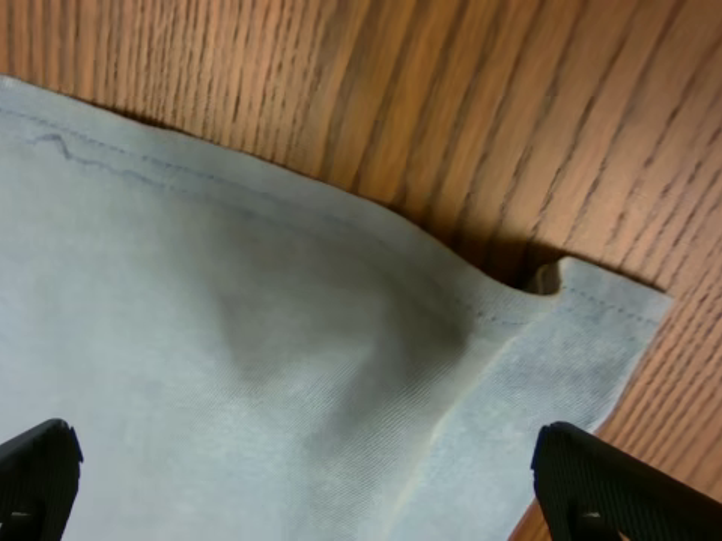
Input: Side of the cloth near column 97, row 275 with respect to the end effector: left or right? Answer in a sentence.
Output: The cloth is positioned to the gripper's left.
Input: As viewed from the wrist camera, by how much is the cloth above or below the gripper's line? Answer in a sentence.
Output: In the end effector frame, the vertical misalignment between the approach axis and the cloth is 4 millimeters up.
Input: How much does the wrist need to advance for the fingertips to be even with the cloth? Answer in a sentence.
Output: The fingertips would draw level with the cloth after a forward move of 69 millimeters.
